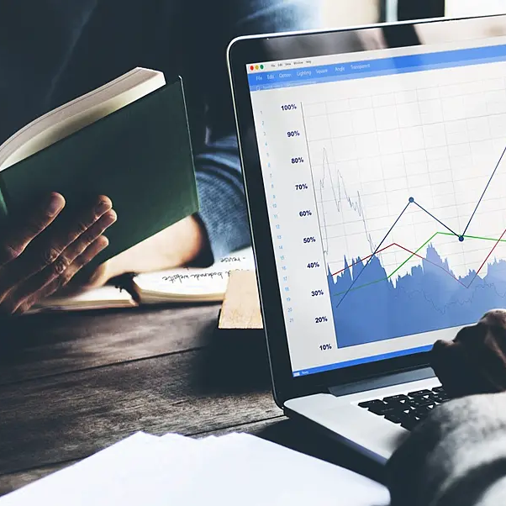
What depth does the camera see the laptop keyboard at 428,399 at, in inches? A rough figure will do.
32 inches
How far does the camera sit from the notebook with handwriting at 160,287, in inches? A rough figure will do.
44 inches
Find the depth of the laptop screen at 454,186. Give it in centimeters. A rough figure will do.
88 centimeters
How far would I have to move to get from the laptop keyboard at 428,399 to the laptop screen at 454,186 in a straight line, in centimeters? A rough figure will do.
18 centimeters
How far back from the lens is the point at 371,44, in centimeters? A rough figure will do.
86 centimeters
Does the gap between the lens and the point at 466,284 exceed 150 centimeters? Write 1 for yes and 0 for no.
0
